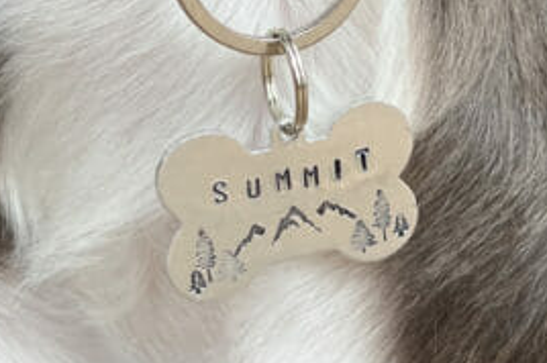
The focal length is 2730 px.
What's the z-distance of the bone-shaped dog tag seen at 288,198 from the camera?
roughly 42.3 centimetres
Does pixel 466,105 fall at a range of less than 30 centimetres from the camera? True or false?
false
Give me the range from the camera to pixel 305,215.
roughly 42.5 centimetres
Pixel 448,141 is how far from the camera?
roughly 45.2 centimetres
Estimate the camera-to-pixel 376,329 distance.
roughly 45.6 centimetres
